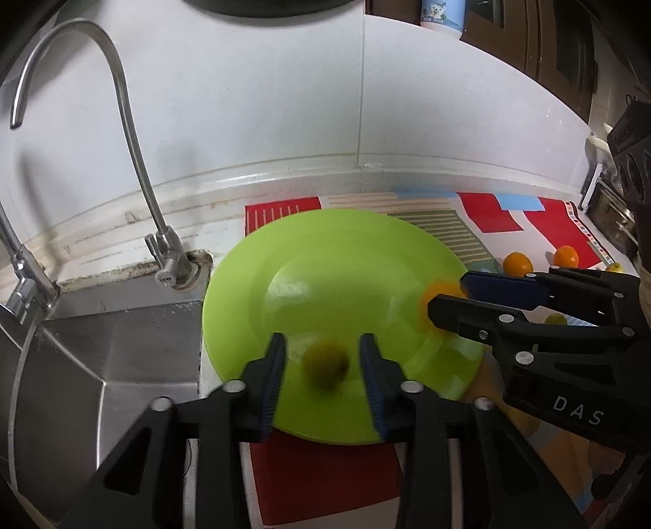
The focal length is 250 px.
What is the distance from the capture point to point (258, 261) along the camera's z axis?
0.703 feet

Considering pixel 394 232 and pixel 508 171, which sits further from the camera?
pixel 508 171

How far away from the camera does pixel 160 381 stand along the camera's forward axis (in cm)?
16.6

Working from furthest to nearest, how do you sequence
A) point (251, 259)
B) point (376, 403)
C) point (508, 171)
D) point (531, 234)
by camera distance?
point (508, 171)
point (531, 234)
point (251, 259)
point (376, 403)

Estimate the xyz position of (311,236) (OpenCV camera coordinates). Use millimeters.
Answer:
(-11, -39, 242)

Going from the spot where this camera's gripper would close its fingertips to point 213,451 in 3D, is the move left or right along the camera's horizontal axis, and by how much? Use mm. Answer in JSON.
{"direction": "left", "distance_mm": 28}

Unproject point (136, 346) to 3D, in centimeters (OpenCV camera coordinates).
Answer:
(-18.1, 6.8, 18.7)

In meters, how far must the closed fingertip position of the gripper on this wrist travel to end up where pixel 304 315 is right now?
0.06

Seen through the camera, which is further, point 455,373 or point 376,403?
point 455,373

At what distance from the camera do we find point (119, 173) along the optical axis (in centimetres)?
21.9

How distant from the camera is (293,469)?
0.358 ft

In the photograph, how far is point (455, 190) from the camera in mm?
323

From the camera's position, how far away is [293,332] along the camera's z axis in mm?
176

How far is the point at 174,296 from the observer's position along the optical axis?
227 millimetres

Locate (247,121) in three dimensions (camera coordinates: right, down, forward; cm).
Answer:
(-8.3, -17.1, 22.9)

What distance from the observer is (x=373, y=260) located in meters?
0.23

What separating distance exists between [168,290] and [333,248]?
0.18 metres

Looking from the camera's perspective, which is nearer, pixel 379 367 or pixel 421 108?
pixel 379 367

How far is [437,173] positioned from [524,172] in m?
0.24

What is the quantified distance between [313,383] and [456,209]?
0.965ft

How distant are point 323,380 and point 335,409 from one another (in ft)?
0.07

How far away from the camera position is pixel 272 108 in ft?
0.73

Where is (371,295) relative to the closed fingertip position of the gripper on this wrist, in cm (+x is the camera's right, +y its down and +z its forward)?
(4.0, -2.0, 7.1)

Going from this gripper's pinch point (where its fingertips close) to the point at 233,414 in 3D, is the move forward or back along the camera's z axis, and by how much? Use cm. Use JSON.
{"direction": "back", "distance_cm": 6.2}

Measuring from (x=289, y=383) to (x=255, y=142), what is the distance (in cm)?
25.1

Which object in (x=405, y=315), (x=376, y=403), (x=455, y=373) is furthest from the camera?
(x=405, y=315)

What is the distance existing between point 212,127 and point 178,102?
0.05 metres
